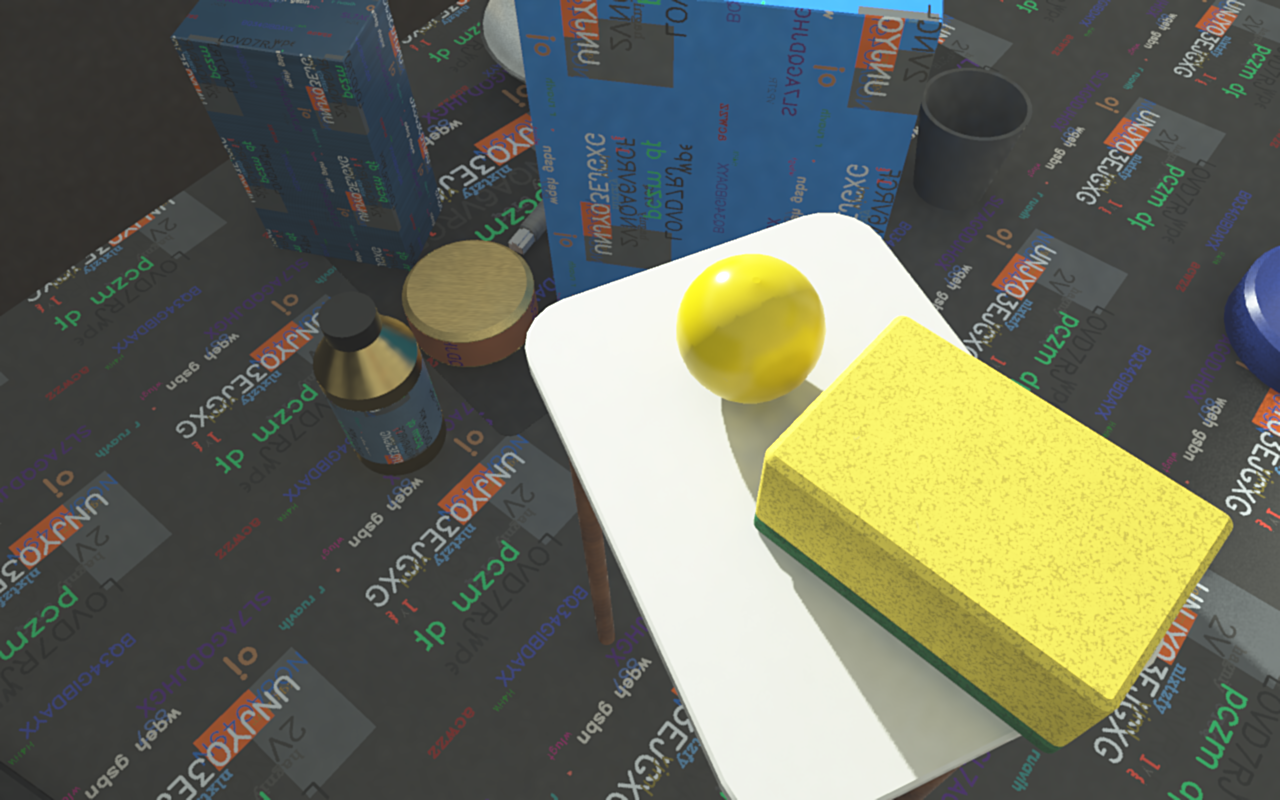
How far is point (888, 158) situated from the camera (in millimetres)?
484

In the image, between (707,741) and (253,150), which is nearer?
(707,741)

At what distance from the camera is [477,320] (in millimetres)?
604

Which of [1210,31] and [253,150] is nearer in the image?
[253,150]

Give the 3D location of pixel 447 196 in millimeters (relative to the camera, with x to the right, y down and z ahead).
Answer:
(-142, -150, 712)

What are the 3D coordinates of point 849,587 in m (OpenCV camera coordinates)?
(0.054, 0.048, 0.247)

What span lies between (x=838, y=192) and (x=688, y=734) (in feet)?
0.964

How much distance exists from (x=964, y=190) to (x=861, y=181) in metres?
0.209

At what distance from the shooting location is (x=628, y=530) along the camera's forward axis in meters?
0.266

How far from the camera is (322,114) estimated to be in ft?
1.850

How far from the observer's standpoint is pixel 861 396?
241 mm

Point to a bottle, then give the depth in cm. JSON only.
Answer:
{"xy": [377, 386], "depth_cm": 51.4}

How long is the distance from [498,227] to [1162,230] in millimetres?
471

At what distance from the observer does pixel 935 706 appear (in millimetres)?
238

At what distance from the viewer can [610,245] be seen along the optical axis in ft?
1.901

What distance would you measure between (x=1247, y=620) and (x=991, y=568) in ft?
1.338

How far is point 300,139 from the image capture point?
586 mm

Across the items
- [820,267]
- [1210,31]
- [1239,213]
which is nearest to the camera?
[820,267]

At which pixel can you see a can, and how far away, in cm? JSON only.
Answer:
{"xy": [470, 303], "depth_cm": 61.1}
